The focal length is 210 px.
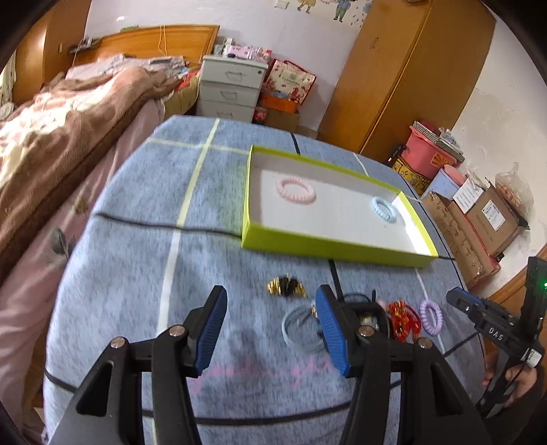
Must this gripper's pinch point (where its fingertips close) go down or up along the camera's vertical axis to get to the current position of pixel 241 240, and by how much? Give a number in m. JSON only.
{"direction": "up", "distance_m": 0.030}

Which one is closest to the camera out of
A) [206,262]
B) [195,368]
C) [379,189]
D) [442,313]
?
[195,368]

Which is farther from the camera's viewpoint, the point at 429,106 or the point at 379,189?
the point at 429,106

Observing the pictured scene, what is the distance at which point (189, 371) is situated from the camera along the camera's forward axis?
60mm

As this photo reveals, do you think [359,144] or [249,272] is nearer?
[249,272]

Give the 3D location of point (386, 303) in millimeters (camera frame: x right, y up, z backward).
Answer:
(126, -74, -195)

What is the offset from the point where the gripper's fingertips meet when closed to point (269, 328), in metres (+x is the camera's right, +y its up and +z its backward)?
(0.000, -0.037, -0.023)

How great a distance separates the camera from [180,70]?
983 millimetres

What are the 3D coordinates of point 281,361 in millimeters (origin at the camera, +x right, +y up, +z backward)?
(8, -94, -138)

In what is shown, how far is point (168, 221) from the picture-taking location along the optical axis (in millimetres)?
186

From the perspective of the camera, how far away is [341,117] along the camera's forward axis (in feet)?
4.118

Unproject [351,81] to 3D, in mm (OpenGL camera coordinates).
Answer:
(578, 1092, -1111)

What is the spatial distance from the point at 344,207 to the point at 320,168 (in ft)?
0.221

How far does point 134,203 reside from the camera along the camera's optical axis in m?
0.186

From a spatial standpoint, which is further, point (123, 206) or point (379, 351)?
point (123, 206)

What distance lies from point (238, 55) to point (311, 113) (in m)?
0.829

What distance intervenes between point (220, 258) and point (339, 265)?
0.400 ft

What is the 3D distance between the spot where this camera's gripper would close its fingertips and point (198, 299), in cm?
6.1

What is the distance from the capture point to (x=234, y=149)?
0.990 ft

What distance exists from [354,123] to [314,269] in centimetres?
124.5

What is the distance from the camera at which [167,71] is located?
2.992ft

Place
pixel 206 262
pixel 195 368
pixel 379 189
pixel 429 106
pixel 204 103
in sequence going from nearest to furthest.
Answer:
pixel 195 368, pixel 206 262, pixel 379 189, pixel 429 106, pixel 204 103

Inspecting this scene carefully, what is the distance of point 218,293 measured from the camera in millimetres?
108

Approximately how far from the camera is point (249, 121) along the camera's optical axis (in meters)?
1.239

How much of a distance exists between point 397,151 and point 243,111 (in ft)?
3.203

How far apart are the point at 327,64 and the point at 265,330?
6.144 ft

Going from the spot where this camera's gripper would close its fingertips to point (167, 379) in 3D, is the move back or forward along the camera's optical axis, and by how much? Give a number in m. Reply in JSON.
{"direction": "back", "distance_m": 0.082}
